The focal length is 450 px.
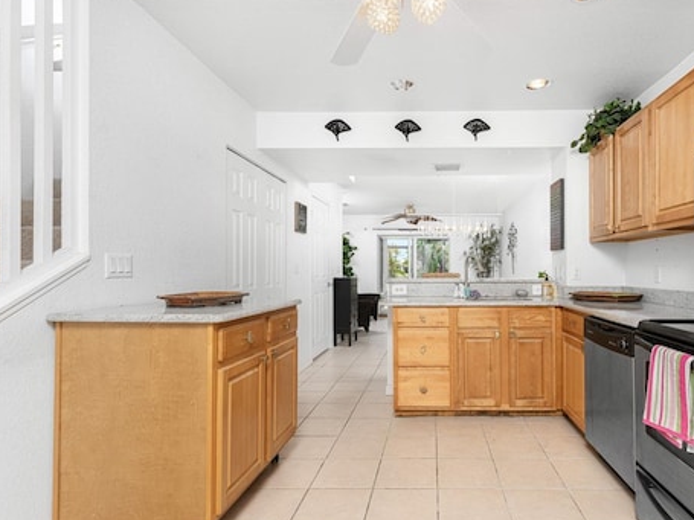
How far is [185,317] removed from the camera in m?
1.77

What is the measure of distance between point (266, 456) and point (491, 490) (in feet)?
3.78

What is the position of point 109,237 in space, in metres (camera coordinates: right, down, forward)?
(-1.09, -0.10, 2.23)

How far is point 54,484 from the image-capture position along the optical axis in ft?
6.08

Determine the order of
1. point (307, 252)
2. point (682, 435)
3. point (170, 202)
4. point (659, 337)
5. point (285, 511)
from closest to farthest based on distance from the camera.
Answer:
point (682, 435), point (659, 337), point (285, 511), point (170, 202), point (307, 252)

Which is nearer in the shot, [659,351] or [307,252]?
[659,351]

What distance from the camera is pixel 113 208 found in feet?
7.46

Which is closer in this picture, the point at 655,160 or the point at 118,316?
the point at 118,316

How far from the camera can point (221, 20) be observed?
2575mm

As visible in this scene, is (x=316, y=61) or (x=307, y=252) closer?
(x=316, y=61)

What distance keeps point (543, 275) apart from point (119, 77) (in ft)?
11.5

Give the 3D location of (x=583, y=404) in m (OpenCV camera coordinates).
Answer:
(1.50, 0.92, 2.66)

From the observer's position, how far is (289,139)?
3.97 m

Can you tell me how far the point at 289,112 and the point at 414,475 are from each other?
3002 millimetres

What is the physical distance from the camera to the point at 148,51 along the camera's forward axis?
2.56 meters

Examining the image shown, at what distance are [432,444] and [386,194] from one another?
5460 mm

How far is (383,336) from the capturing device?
7653 mm

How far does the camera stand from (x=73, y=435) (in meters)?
1.86

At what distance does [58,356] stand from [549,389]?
2987 mm

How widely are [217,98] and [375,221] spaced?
7396 mm

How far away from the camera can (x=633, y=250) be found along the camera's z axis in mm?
3314

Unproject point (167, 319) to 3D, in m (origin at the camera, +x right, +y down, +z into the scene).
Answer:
(-0.67, 0.23, 1.78)

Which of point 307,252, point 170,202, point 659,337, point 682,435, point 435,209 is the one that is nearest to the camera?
point 682,435
